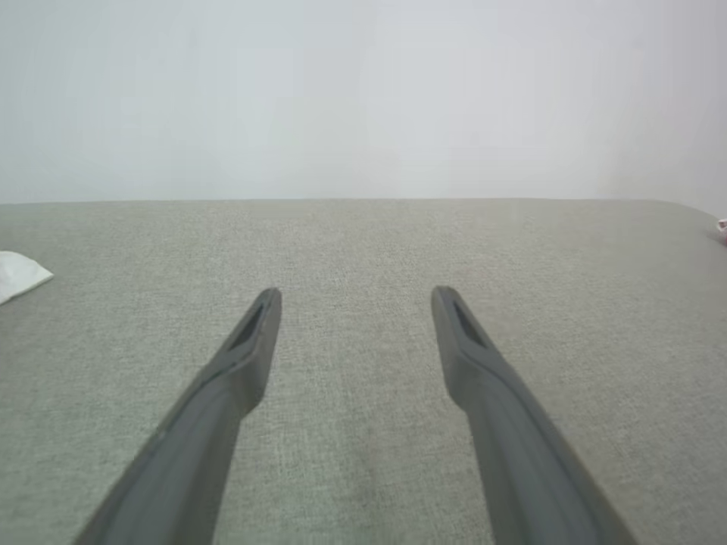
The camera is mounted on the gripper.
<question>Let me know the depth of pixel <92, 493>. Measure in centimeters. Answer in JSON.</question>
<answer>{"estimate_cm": 13.1}</answer>
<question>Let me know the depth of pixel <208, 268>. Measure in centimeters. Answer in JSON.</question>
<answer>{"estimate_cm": 25.5}</answer>
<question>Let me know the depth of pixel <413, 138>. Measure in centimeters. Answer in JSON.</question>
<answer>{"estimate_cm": 57.4}</answer>
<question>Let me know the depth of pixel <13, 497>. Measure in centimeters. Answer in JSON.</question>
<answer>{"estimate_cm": 12.5}</answer>
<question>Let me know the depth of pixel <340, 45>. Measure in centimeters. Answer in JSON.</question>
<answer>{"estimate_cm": 48.5}</answer>
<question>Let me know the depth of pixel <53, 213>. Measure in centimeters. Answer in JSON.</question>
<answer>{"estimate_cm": 32.0}</answer>
